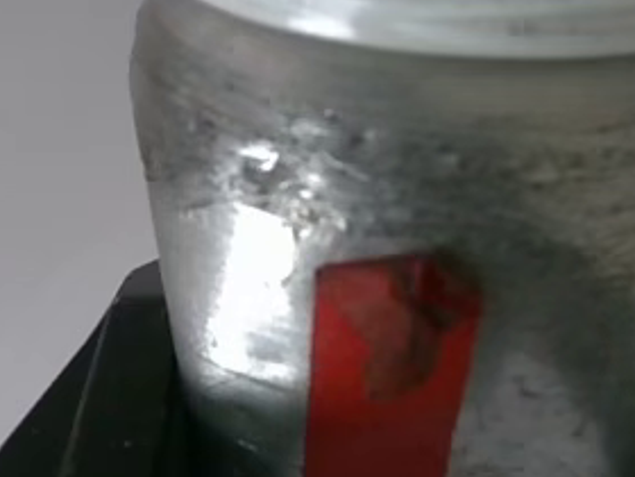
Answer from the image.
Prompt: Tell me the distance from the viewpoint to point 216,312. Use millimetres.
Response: around 61 millimetres

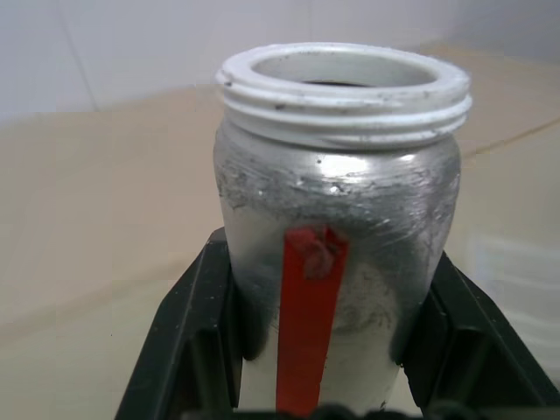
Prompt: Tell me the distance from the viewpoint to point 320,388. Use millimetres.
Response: around 69 millimetres

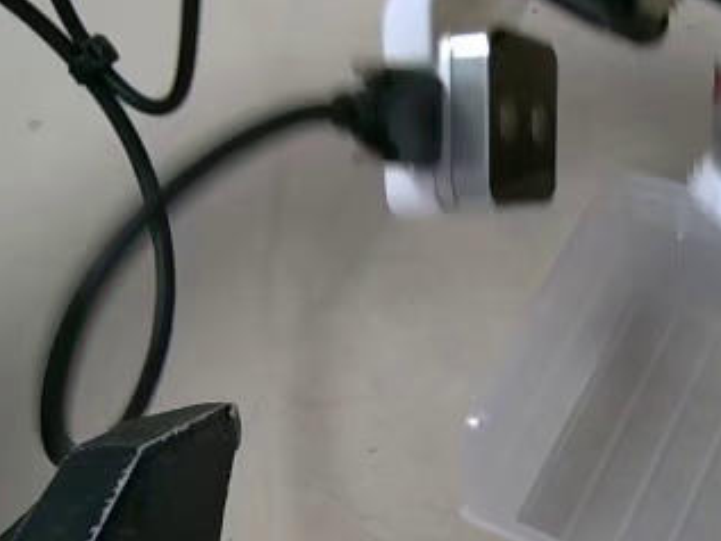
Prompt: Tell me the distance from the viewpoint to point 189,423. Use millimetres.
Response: around 88 millimetres

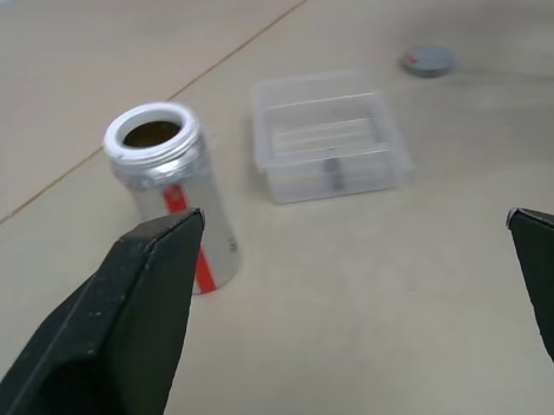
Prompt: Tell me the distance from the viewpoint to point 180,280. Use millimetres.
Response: around 88 millimetres

